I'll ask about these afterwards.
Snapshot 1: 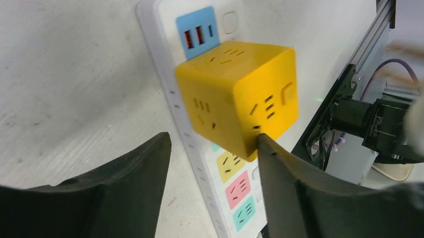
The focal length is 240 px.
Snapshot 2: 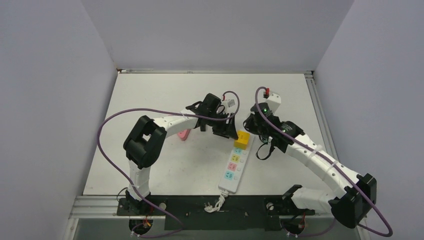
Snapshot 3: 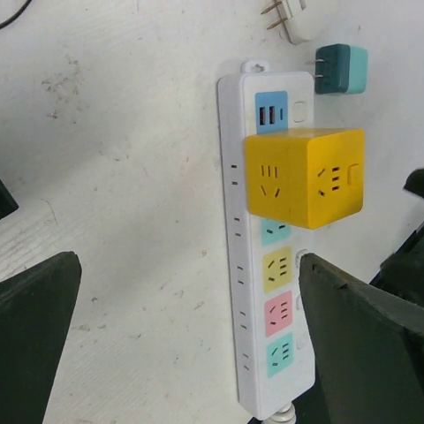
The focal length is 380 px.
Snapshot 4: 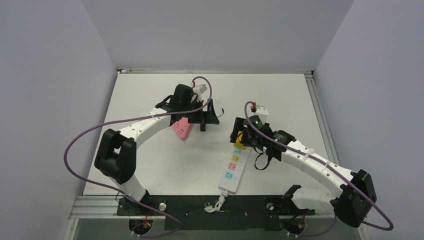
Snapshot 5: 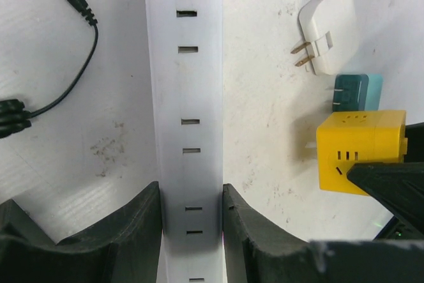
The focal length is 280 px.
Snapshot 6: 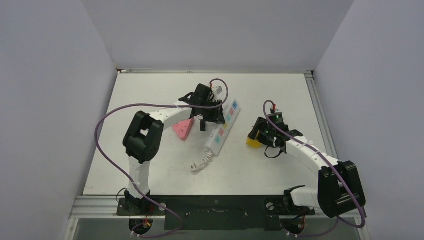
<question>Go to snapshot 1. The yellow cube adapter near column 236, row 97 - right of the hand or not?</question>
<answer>Yes.</answer>
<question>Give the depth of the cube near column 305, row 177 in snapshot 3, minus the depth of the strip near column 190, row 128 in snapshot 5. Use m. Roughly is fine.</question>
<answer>0.12 m.</answer>
